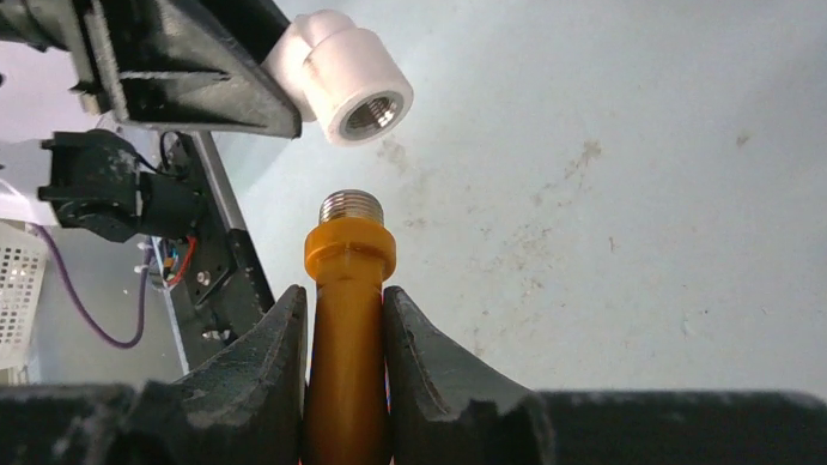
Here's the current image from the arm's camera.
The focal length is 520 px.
Which vertical direction in the frame gets the white elbow fitting located at column 330, row 65 over to the orange faucet located at column 348, row 246?
Answer:
down
If the gripper fingers can only open to 110 millimeters, is the white elbow fitting located at column 330, row 65 narrow enough to fit between them?
Answer:
Yes.
